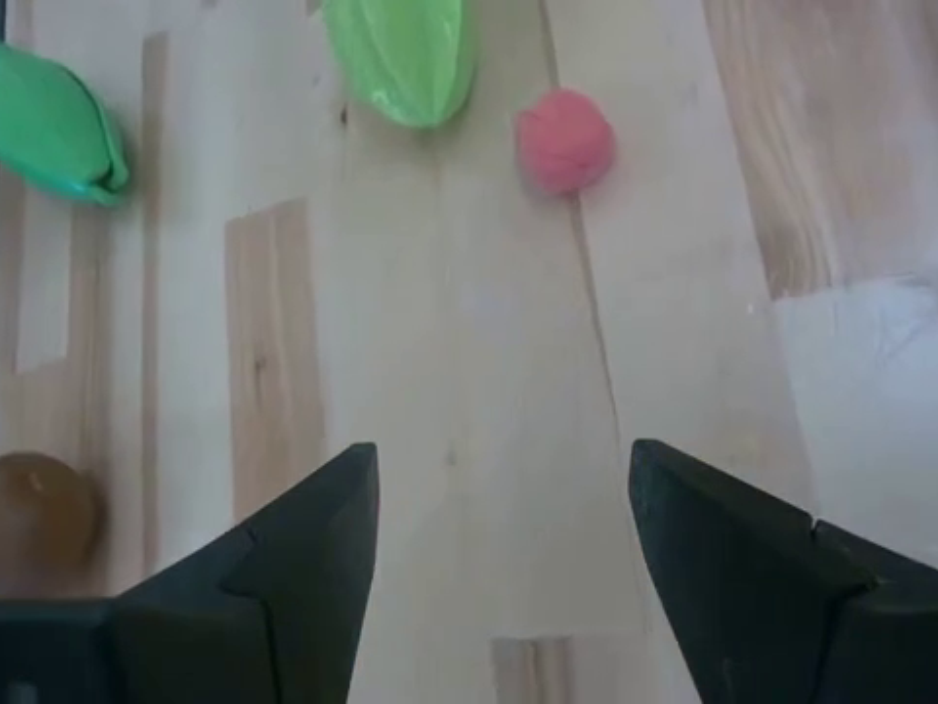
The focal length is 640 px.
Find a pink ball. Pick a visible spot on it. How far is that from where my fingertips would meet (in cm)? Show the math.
Where the fingertips would meet: pixel (506, 464), depth ≈ 10.9 cm
Pink ball: pixel (567, 145), depth ≈ 17.3 cm
Forward = object depth − fingertip depth = 17.3 − 10.9 = 6.4 cm
Right of the fingertips ≈ 2.3 cm
Down from the fingertips ≈ -7.6 cm
Total distance = √(forward² + right² + down²) = √(6.4² + 2.3² + (-7.6)²) = 10.2 cm
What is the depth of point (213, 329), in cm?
23.8
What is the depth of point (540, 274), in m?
0.19
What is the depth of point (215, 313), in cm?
23.9
